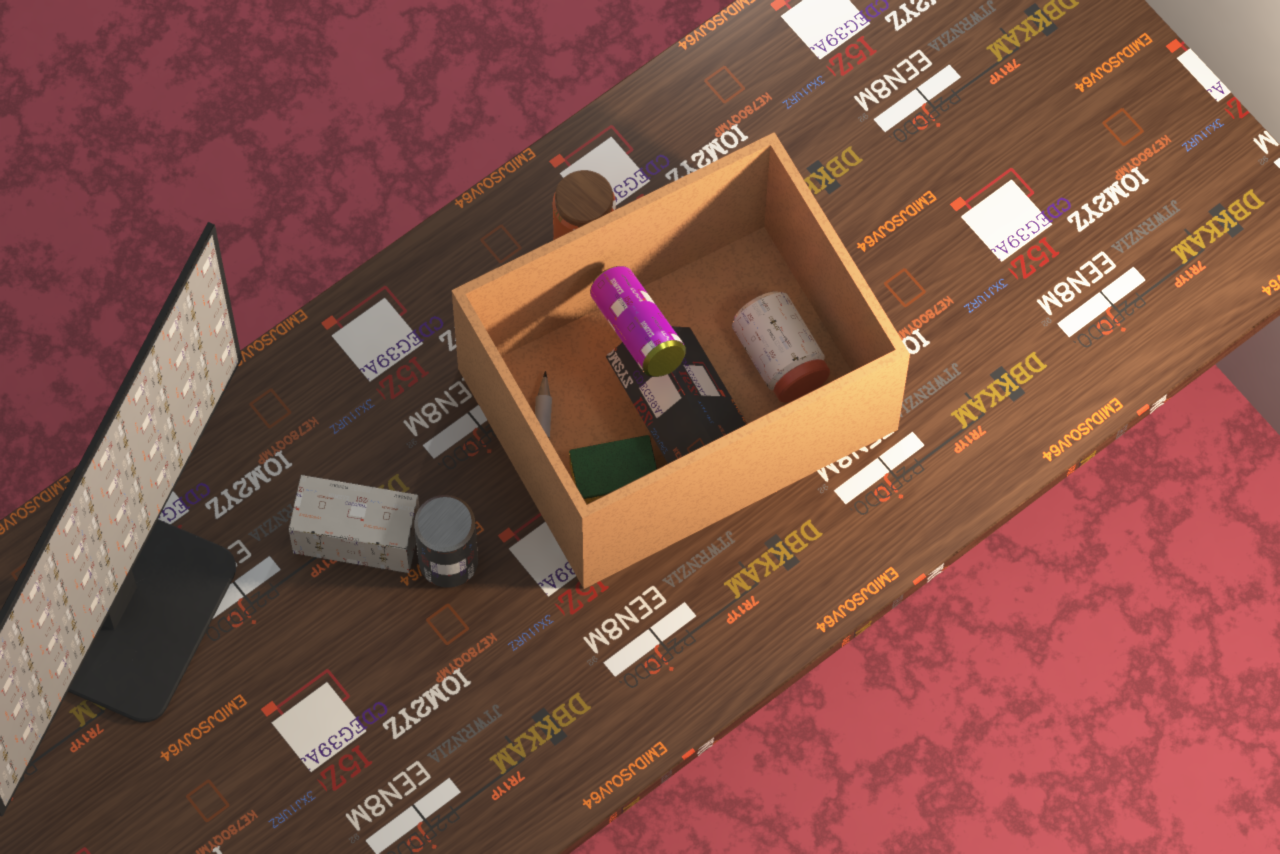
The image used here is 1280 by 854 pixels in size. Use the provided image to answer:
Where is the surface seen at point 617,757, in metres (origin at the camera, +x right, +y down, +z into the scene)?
(-0.025, 0.360, 4.800)

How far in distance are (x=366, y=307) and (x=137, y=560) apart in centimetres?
39.6

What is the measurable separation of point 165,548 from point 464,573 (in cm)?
33.5

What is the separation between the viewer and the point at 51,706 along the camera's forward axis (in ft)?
15.332

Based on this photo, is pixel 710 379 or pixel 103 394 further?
pixel 103 394

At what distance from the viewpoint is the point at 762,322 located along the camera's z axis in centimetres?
491.5

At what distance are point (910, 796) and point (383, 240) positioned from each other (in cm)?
100.7

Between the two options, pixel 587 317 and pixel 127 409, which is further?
pixel 587 317

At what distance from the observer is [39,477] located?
560.3 cm

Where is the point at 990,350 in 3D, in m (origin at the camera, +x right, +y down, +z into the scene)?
(0.397, -0.087, 4.983)

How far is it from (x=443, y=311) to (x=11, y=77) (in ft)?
3.511

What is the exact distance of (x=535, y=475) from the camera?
4820 mm

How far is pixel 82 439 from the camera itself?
5623mm

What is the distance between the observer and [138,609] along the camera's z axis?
485.1 cm

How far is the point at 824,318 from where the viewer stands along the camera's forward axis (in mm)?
4973

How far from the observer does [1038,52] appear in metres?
5.125

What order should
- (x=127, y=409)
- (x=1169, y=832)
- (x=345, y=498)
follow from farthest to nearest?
(x=1169, y=832) > (x=345, y=498) > (x=127, y=409)
